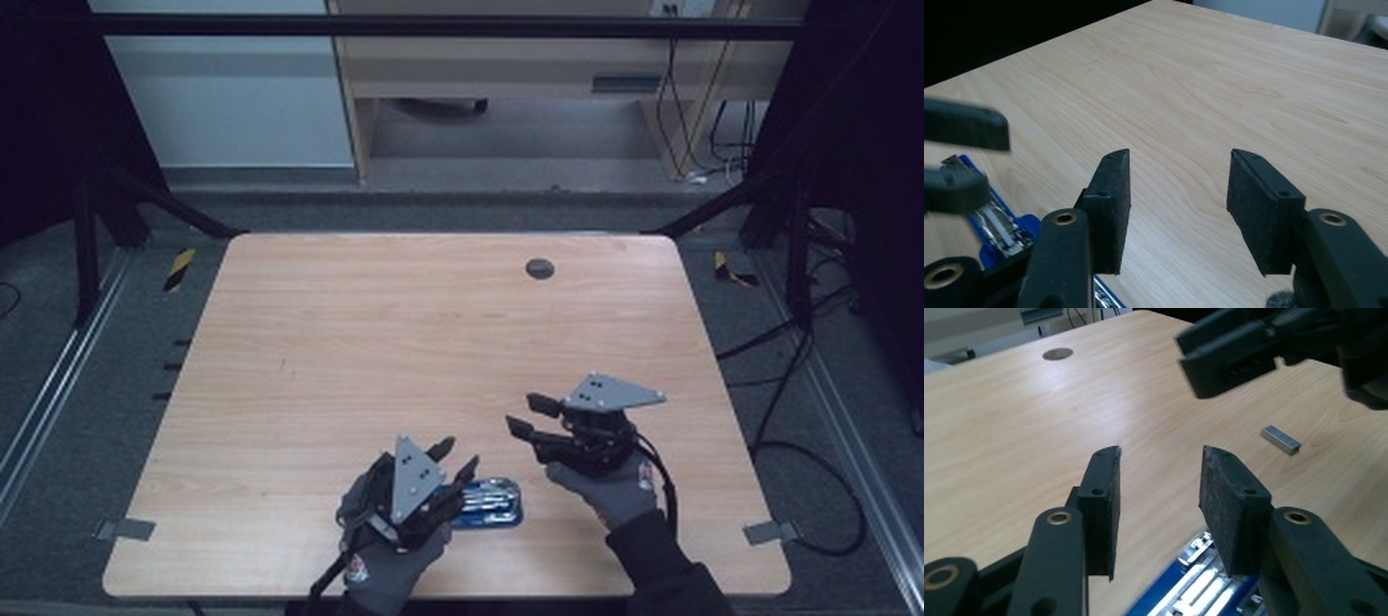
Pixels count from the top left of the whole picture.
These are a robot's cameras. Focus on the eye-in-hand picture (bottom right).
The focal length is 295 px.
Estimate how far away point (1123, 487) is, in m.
0.252
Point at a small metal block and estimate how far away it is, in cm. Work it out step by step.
Position in the image: (1282, 440)
Edges: (1263, 428), (1297, 450)
Apparent size = √((1297 - 1263)² + (450 - 428)²) = 40 px
Real size ≈ 3.7 cm
Depth = focal length · real size / apparent size = 295 · 3.7 / 40 = 27.3 cm
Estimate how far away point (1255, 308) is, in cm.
16.2
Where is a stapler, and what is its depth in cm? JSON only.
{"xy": [1199, 590], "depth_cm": 16.9}
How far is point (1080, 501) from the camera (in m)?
0.074
